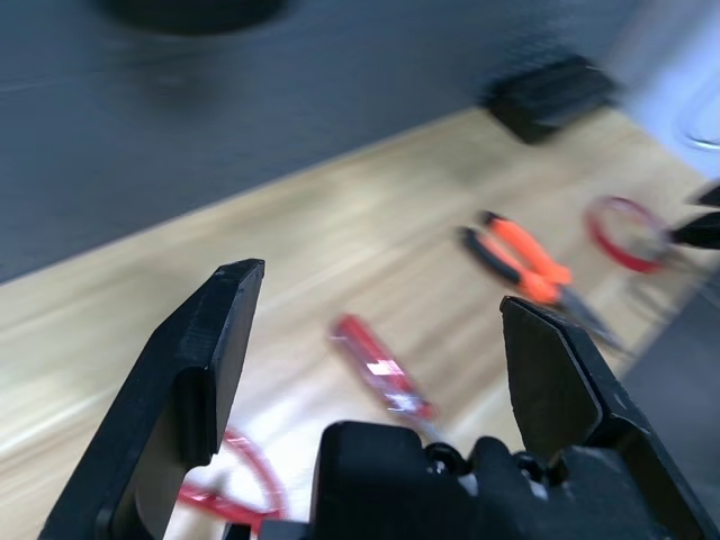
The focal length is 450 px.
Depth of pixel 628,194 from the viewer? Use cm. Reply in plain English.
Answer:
In camera coordinates, pixel 628,194 has a depth of 48.3 centimeters.
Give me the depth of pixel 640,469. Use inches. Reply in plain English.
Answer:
The range from the camera to pixel 640,469 is 2.9 inches.
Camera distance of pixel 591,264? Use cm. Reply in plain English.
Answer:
Pixel 591,264 has a depth from the camera of 40.5 centimeters.
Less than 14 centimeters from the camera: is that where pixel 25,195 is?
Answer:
no
